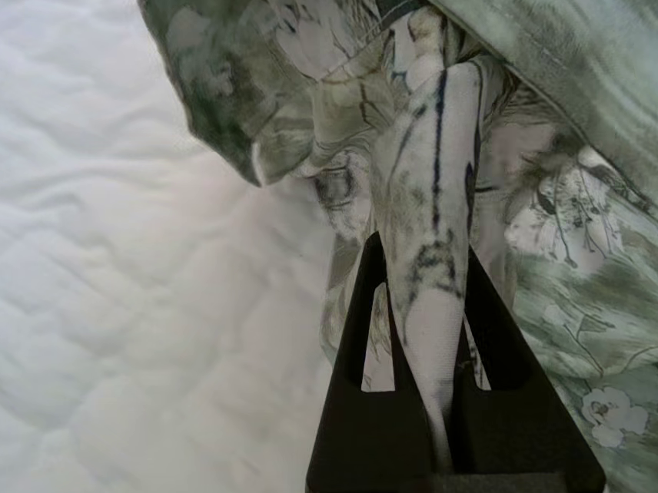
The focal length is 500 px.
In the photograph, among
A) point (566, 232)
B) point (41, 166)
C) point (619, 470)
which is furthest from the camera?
point (41, 166)

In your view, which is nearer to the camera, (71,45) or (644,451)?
(644,451)

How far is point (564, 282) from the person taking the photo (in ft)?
1.105

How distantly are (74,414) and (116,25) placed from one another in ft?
1.169

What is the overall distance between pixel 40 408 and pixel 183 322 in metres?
0.122

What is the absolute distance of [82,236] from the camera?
42.3 centimetres

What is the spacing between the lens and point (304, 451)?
1.058 feet

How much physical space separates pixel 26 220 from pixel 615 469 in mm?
480

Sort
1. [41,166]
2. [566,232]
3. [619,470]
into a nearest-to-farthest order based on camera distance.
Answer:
1. [619,470]
2. [566,232]
3. [41,166]

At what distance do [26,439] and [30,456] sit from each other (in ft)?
0.042

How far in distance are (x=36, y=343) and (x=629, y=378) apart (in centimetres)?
42.2

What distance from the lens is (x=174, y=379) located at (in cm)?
36.2

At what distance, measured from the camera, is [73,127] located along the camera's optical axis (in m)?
0.466

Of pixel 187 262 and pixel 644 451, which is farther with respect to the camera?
pixel 187 262

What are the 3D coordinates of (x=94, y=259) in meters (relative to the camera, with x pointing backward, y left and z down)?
(-0.413, 0.186, 0.012)

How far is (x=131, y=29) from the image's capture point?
496mm

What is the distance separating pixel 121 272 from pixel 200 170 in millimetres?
103

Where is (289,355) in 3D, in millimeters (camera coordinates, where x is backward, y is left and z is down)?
(-349, 28, 76)

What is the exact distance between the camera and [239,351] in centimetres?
35.7

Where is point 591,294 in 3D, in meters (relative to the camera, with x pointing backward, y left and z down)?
(-0.335, -0.182, 0.034)

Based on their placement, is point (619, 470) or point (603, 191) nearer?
point (619, 470)

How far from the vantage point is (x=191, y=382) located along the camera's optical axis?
35.8cm

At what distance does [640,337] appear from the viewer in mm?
307
